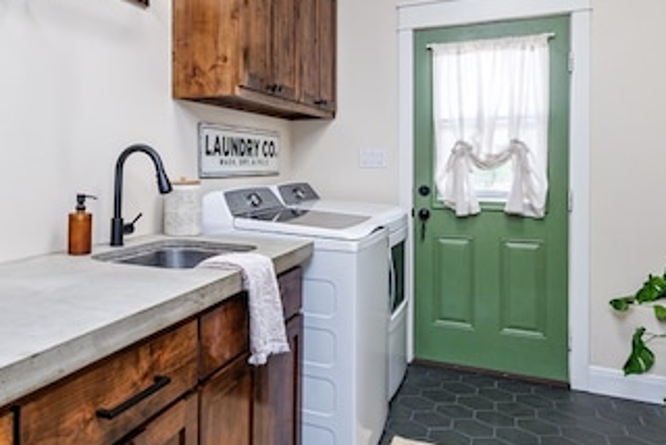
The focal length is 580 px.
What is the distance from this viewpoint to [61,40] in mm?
1640

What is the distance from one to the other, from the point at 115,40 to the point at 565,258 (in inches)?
102

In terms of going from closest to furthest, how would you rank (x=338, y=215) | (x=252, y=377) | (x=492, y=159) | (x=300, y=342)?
(x=252, y=377) < (x=300, y=342) < (x=338, y=215) < (x=492, y=159)

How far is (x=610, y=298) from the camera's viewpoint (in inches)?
134

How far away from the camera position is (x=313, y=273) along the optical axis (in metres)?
2.24

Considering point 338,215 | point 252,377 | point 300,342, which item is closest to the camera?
point 252,377

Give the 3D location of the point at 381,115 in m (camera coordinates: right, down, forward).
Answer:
(0.27, -0.66, 3.58)

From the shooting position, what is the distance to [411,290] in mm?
3625

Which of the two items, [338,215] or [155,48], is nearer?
[155,48]

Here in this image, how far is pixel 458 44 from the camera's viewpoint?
342cm

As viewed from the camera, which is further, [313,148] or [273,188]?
[313,148]

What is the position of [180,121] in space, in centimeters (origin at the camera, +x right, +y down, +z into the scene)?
(-66, -43, 238)

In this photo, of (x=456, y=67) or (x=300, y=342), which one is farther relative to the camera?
(x=456, y=67)

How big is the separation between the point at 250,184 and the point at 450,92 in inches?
49.9

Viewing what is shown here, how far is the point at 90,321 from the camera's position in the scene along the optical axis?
98 cm

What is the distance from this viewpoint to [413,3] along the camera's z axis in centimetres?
346

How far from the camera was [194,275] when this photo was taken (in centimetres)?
143

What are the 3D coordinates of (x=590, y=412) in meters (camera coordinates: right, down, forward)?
(1.16, 0.88, 3.17)

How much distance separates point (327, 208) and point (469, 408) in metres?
1.16

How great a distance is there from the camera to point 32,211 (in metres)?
1.57

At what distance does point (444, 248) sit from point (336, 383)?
4.94 ft

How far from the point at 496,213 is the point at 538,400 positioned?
0.96m

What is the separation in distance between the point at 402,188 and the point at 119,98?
2002mm
